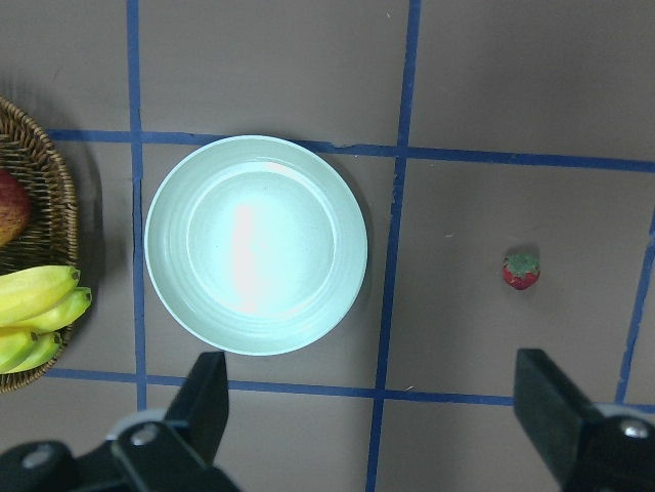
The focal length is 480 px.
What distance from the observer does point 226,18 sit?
40.6 centimetres

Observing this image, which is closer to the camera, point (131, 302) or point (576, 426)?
point (576, 426)

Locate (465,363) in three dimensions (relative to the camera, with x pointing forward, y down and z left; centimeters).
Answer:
(46.9, 11.7, -12.7)

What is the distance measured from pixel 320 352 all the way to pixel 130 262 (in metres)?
0.201

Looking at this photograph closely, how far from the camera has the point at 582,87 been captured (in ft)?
1.355

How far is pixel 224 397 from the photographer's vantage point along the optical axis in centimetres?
14.0

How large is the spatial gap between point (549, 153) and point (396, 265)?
16.9 cm

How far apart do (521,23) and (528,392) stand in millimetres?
367

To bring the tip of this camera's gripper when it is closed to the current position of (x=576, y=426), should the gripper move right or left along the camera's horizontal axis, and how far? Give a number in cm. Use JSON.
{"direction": "right", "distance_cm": 4.3}

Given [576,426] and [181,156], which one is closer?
[576,426]

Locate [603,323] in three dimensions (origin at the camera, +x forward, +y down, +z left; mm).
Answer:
(458, 76, -257)

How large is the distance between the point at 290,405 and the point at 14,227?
0.975 feet

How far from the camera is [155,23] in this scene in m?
0.408

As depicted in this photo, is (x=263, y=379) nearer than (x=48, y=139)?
No

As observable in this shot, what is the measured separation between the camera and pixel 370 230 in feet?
1.450

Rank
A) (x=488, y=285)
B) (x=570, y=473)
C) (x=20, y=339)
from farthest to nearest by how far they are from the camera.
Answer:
(x=488, y=285) → (x=20, y=339) → (x=570, y=473)

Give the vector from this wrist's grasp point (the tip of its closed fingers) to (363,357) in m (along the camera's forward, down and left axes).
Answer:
(0.310, 0.072, -0.016)

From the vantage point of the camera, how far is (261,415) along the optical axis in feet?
1.590

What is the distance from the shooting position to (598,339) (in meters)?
0.461

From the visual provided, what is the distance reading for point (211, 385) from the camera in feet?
0.411

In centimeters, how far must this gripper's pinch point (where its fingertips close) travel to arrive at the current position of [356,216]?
27.0

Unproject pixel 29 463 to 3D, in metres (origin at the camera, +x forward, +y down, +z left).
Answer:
(0.089, 0.041, 0.057)

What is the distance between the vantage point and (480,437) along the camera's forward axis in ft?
1.594

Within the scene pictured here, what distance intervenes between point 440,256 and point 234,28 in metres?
0.271

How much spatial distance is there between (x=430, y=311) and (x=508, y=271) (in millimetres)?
81

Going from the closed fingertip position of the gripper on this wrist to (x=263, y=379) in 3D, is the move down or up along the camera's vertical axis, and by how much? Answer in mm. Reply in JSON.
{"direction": "down", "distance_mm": 96}

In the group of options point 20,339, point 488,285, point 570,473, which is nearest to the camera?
point 570,473
